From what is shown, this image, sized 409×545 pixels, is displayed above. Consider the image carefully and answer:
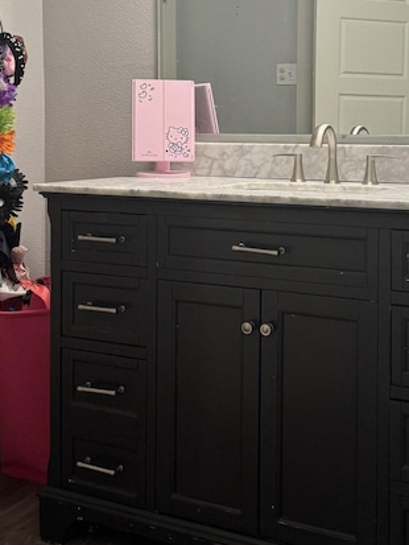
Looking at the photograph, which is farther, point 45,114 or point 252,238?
point 45,114

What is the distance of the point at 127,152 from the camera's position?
270cm

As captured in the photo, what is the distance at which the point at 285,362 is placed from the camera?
6.20ft

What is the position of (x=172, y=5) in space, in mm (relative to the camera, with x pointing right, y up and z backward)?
(-104, 841, -2526)

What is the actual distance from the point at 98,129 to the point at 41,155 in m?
0.25

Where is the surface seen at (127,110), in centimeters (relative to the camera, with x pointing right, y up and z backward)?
(-25, 53, -267)

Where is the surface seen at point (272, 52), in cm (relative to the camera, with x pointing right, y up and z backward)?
(20, 66, -240)

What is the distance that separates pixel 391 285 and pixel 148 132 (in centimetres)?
101

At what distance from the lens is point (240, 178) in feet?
8.11

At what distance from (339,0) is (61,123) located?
106 centimetres

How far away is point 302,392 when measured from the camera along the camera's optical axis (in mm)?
1879

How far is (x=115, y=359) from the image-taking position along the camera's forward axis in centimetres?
212

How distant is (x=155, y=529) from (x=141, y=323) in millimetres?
494

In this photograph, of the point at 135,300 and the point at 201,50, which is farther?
the point at 201,50

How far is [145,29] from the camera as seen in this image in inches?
102

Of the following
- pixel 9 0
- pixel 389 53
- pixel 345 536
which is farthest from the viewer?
pixel 9 0

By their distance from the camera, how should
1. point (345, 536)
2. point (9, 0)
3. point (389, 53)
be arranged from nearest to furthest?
point (345, 536) < point (389, 53) < point (9, 0)

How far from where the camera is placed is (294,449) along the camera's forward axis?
75.0 inches

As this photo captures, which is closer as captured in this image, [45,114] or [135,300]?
[135,300]

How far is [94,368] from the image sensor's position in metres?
2.16

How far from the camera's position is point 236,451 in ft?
6.50

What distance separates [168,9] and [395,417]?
146 cm

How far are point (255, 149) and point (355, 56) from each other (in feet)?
1.37
